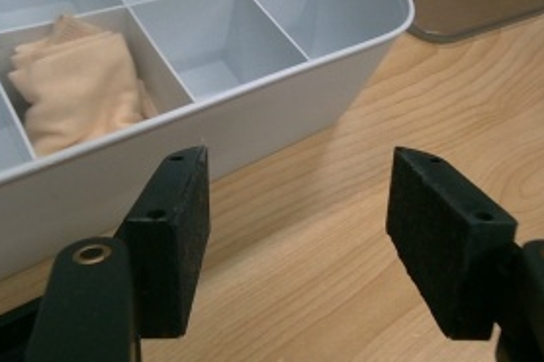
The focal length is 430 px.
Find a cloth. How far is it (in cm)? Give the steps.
Position in the image: (75, 83)
Edges: (25, 99), (130, 57)
Apparent size = √((130 - 25)² + (99 - 57)²) = 113 px
Real size ≈ 4.5 cm
Depth = focal length · real size / apparent size = 430 · 4.5 / 113 = 17.1 cm
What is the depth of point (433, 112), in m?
0.286
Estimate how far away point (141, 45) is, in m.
0.189
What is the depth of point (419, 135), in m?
0.270
